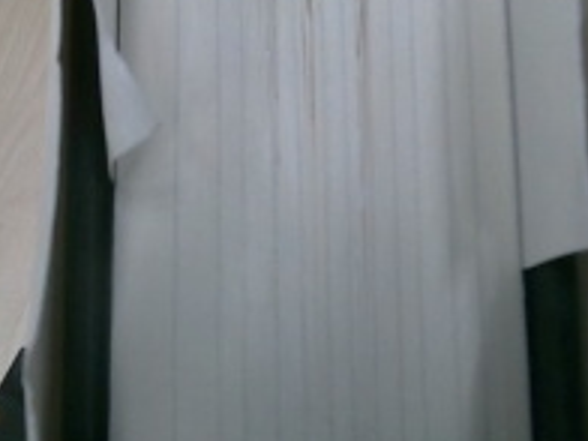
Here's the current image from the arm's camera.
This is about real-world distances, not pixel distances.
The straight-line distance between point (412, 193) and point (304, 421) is 2.5 cm.
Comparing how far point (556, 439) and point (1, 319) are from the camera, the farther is point (1, 319).
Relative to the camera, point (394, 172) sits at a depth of 6.8 cm.
